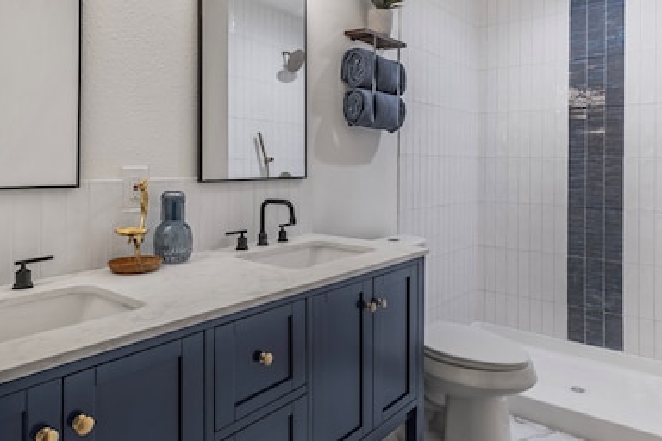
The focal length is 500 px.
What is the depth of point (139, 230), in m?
1.327
